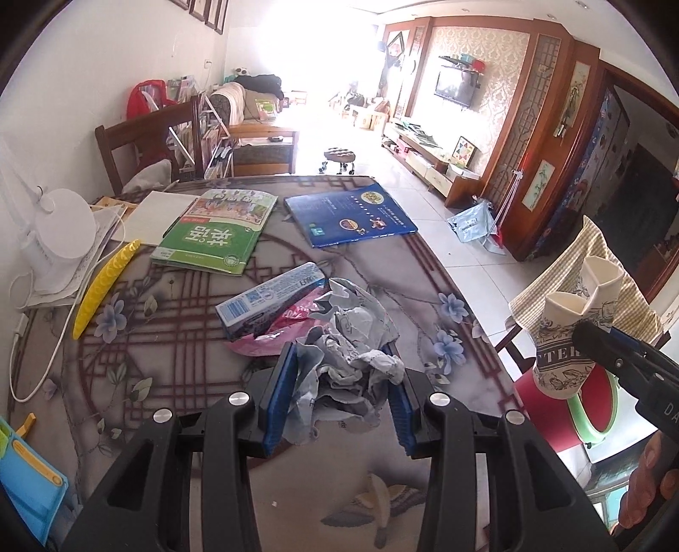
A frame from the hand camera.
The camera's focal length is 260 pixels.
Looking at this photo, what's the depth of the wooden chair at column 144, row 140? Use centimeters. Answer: ~60.8 centimeters
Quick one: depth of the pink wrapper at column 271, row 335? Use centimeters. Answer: ~30.0 centimeters
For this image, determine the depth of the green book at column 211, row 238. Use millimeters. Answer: ~427 millimeters
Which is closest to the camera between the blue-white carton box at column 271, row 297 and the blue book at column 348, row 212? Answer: the blue-white carton box
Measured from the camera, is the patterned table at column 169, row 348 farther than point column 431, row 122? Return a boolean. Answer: false
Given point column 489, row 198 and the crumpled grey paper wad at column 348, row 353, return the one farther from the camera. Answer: point column 489, row 198
